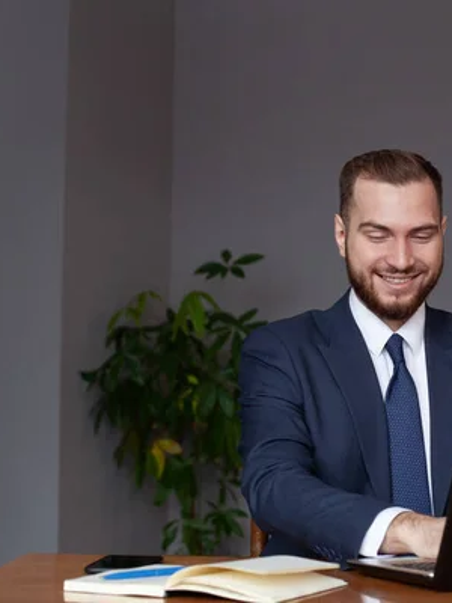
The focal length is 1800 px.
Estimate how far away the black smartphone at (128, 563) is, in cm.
221.5
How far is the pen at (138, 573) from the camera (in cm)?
210.1
